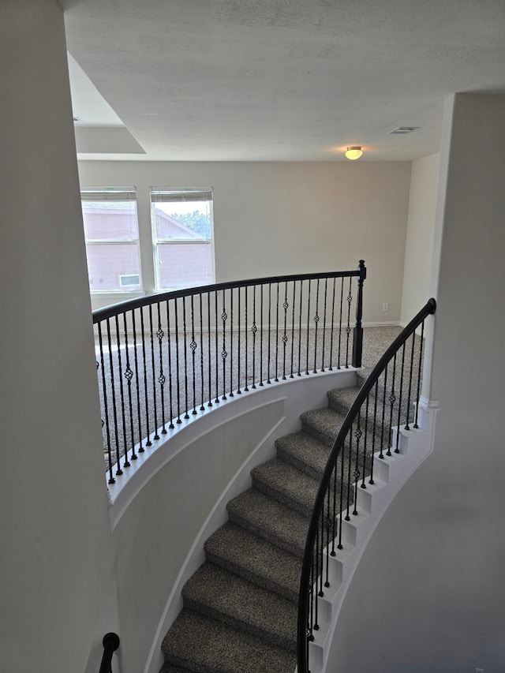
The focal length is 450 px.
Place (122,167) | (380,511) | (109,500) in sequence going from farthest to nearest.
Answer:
(122,167), (380,511), (109,500)

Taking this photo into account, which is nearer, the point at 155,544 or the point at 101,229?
the point at 155,544

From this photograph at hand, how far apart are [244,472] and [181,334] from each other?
2509 millimetres

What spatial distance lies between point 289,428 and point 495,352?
6.38 ft

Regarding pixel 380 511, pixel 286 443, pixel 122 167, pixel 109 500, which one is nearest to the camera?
pixel 109 500

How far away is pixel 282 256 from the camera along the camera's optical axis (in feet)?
19.6

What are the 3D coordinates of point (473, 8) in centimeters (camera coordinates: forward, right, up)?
(172, 85, 126)

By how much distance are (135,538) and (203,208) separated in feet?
14.0

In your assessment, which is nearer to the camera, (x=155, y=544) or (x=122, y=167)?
(x=155, y=544)

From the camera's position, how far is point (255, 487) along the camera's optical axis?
13.5ft

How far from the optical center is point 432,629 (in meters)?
3.66

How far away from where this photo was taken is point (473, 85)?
2.67 meters

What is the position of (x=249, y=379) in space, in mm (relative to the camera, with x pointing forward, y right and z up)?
(4293, -27, -417)

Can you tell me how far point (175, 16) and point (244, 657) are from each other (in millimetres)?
3724

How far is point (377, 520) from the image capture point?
3.28 meters

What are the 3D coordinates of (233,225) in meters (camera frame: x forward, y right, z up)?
(5.84, -0.25, 1.45)

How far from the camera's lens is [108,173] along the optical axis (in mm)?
5602

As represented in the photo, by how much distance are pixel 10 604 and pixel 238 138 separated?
3943mm

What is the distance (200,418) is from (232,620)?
58.2 inches

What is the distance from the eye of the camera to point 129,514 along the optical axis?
8.19ft

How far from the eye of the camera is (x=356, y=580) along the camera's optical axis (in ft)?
10.5

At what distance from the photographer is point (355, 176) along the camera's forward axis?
5820 mm

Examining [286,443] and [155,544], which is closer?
[155,544]
